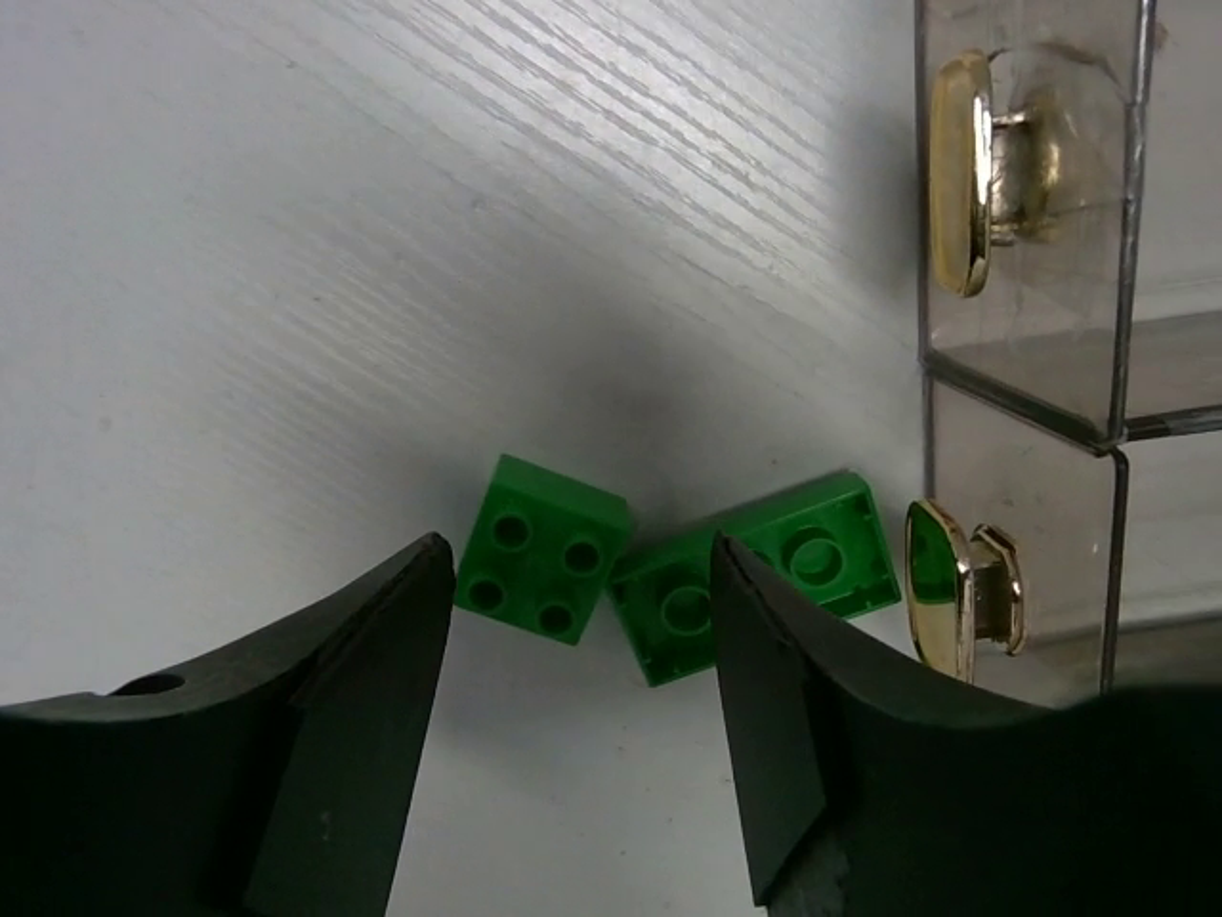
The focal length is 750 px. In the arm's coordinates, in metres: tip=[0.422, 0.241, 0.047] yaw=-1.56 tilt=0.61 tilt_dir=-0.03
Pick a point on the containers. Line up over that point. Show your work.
Containers: at (1022, 363)
Going straight down, the gripper lands at: (581, 532)
Offset right in the image: about 0.076 m
Offset up in the image: about 0.039 m
Image right, in the arm's axes = (cos(yaw), sin(yaw)) = (cos(-1.56), sin(-1.56)) = (0.011, -1.000)
Image up, in the arm's axes = (-sin(yaw), cos(yaw)) = (1.000, 0.011)
Move = offset right * image right + offset up * image up = 0.076 * (0.011, -1.000) + 0.039 * (1.000, 0.011) = (0.040, -0.076) m
Target = tip + move = (0.422, 0.241) + (0.040, -0.076) = (0.462, 0.165) m
Distance to move = sqrt(0.040^2 + (-0.076)^2) = 0.086 m
Lined up before the move (within 0.02 m)? 0.086 >= 0.02, so no
